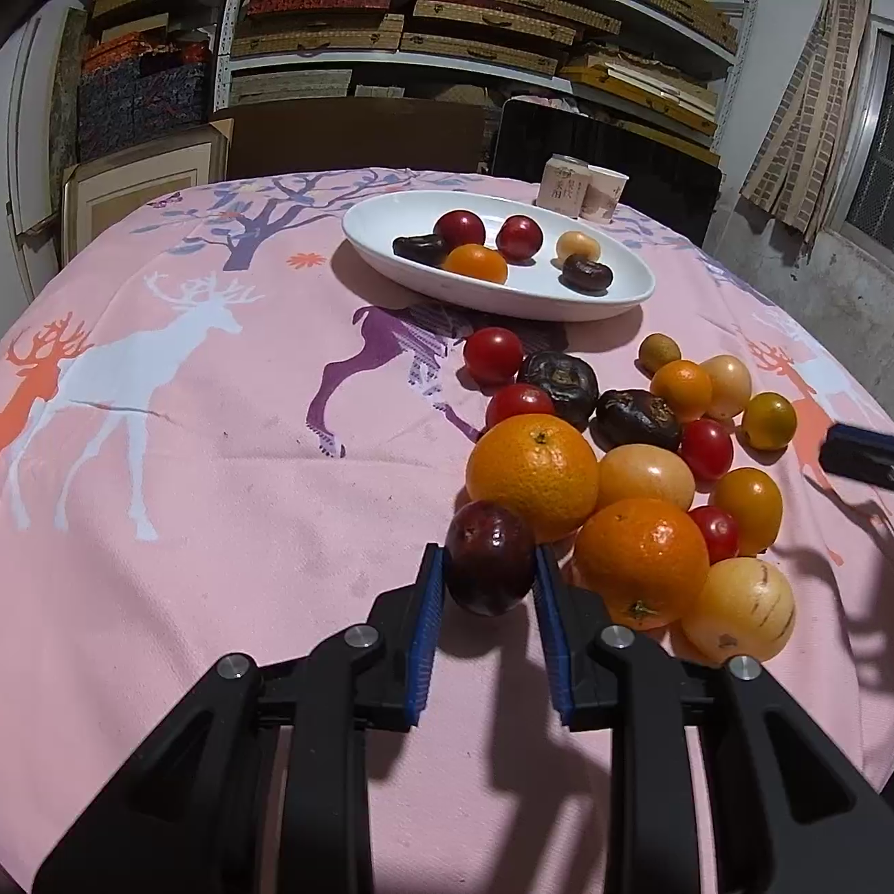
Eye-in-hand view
Operator: narrower than 5.5 centimetres, the dark plum at column 490, row 564?
Robot: Yes
Operator: The dark plum at column 490, row 564 — depth (cm)? A rough figure will do.
Robot: About 11 centimetres
Operator: So how far away from us is the big orange at column 533, row 475 in this picture (cm)? A rough figure will do.
Robot: About 13 centimetres
